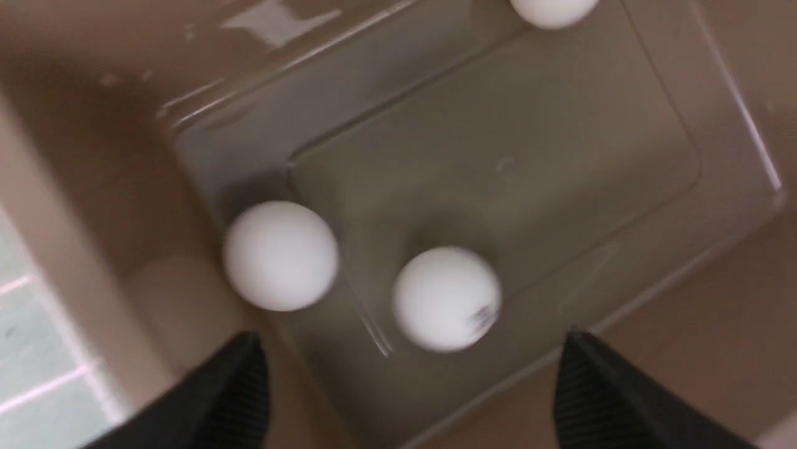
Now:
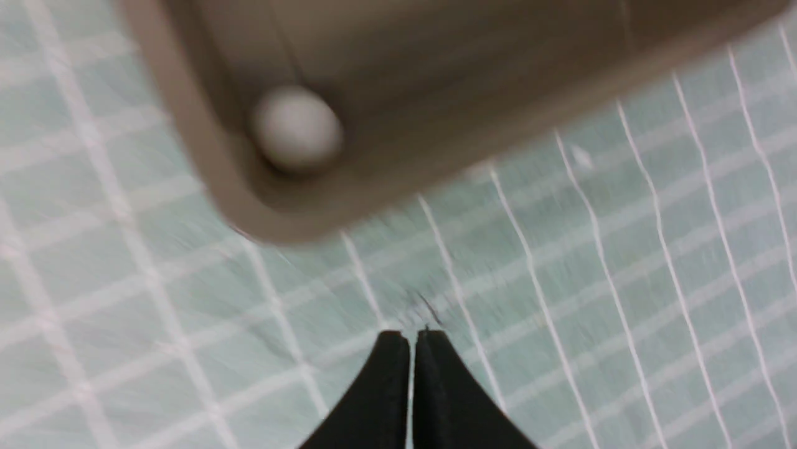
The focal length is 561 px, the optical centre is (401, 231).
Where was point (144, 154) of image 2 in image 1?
out of view
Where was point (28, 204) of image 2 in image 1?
out of view
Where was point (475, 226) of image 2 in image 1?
out of view
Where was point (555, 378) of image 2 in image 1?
out of view
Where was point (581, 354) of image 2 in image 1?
out of view
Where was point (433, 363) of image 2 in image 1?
on the gripper
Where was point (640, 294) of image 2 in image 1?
out of view
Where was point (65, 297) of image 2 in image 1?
out of view
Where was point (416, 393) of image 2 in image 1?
on the gripper
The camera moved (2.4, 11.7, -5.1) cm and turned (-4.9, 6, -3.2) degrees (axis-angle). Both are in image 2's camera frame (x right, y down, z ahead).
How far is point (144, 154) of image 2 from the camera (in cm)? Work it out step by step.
Same point in image 1: out of view, so can't triangulate
Depth by eye: about 26.7 cm
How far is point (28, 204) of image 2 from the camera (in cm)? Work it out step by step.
Same point in image 1: out of view, so can't triangulate
Depth by eye: about 25.4 cm
